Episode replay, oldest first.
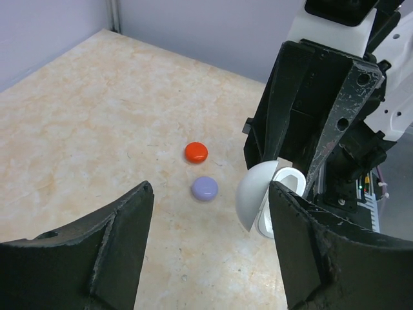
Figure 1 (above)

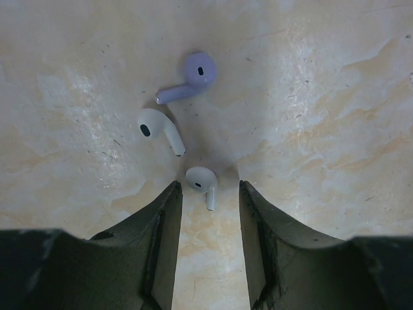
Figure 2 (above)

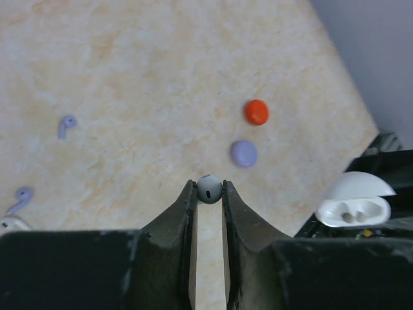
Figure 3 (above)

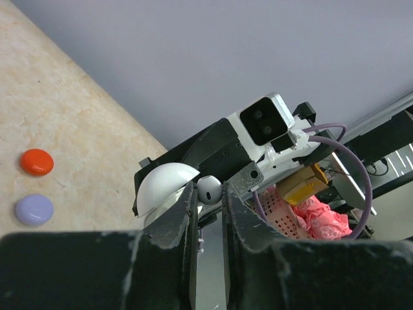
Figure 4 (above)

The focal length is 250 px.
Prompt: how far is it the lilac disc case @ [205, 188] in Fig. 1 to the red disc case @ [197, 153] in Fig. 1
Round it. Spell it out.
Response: three inches

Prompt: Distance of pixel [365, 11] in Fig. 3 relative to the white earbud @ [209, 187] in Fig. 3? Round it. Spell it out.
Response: twenty-eight inches

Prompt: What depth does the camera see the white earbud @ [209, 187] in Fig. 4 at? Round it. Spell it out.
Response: five inches

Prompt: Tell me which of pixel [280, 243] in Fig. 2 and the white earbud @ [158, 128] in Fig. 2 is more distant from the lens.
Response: the white earbud @ [158, 128] in Fig. 2

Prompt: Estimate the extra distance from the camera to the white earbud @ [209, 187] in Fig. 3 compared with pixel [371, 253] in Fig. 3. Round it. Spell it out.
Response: four inches

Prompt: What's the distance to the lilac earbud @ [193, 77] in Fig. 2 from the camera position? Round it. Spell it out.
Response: four inches

